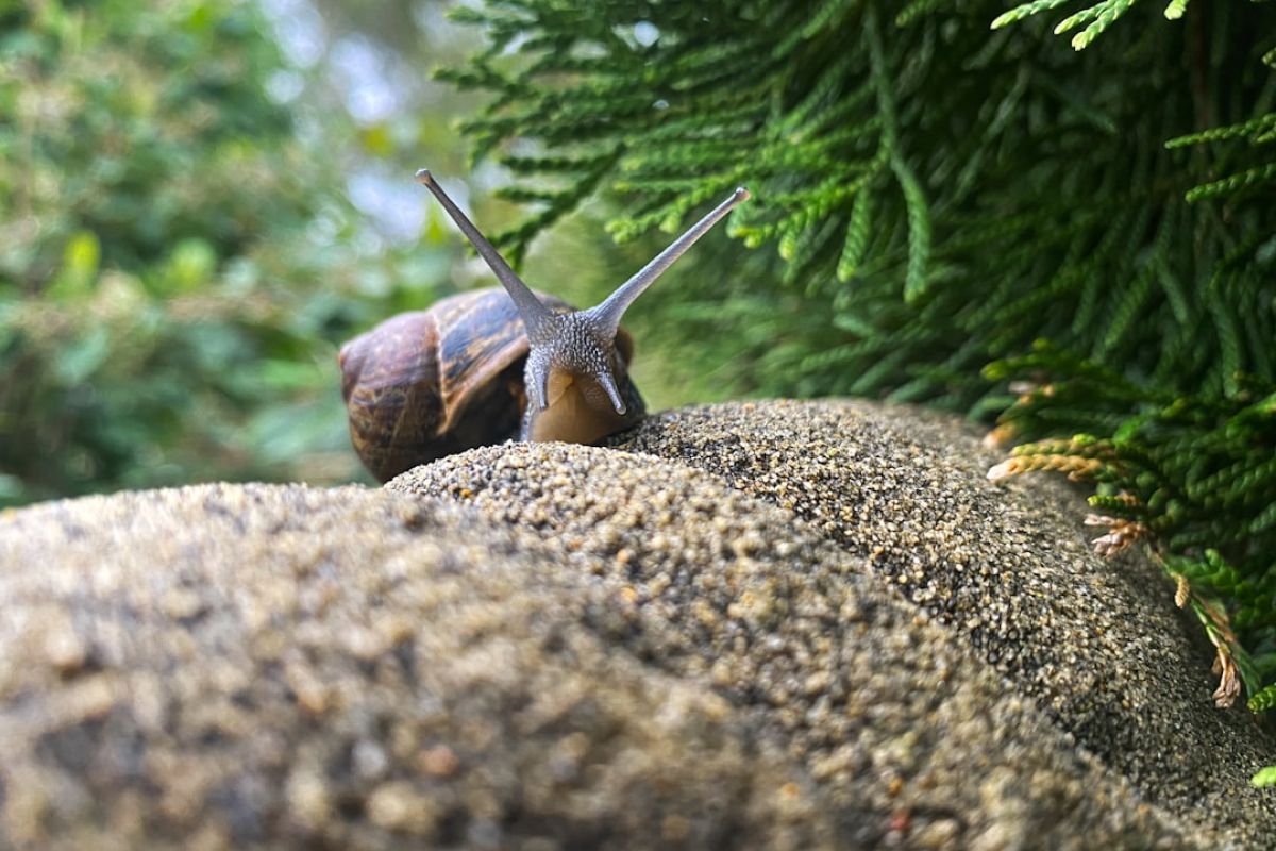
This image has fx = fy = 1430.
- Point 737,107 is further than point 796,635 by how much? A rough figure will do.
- 5cm
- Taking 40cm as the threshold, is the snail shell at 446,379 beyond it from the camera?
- no
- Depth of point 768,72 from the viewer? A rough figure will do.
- 16cm
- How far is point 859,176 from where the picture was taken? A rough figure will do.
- 15cm
